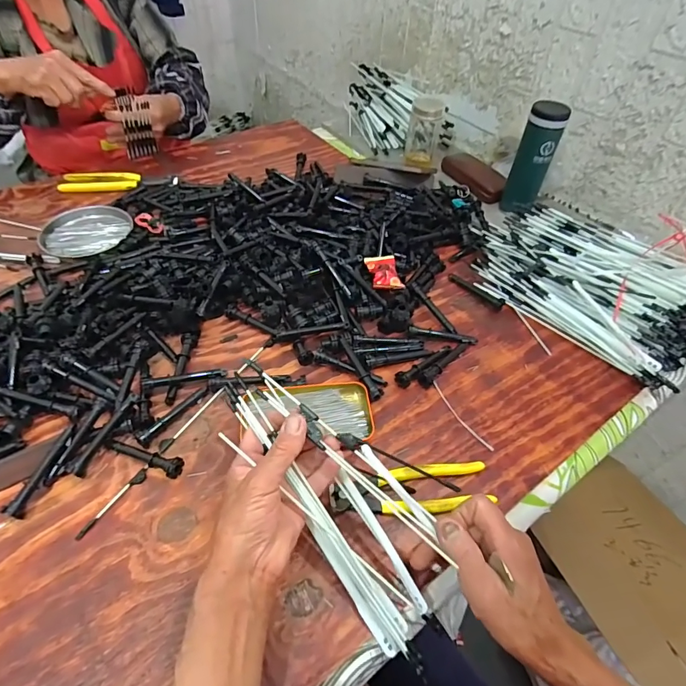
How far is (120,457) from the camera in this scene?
45.2 centimetres

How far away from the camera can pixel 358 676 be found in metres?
0.361

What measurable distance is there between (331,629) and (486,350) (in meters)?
0.377

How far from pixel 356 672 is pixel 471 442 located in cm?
24.8

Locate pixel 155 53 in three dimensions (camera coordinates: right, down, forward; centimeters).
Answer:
(-46.0, -71.0, 104.2)

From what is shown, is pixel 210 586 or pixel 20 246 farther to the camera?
pixel 20 246

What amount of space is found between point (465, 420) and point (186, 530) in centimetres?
32.3

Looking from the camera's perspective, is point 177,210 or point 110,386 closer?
point 110,386

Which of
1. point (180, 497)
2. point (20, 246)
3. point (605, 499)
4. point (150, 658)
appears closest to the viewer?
point (150, 658)

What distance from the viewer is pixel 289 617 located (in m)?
0.369

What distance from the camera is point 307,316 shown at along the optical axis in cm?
57.6

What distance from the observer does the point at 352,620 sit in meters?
0.367

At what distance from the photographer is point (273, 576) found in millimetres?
309

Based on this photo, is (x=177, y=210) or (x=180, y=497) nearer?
(x=180, y=497)

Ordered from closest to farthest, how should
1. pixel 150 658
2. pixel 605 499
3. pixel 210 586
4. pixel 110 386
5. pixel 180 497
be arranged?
pixel 210 586 → pixel 150 658 → pixel 180 497 → pixel 110 386 → pixel 605 499

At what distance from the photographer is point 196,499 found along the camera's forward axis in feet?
1.406

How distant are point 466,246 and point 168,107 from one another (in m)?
0.689

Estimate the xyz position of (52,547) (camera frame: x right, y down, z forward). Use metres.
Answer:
(-0.271, 0.191, 0.396)

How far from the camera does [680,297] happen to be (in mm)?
578

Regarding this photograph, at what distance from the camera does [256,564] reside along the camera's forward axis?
304 mm

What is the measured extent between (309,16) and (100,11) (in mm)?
586

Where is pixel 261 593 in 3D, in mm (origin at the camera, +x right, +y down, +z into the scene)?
(-58, 179, 303)

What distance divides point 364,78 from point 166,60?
0.487m
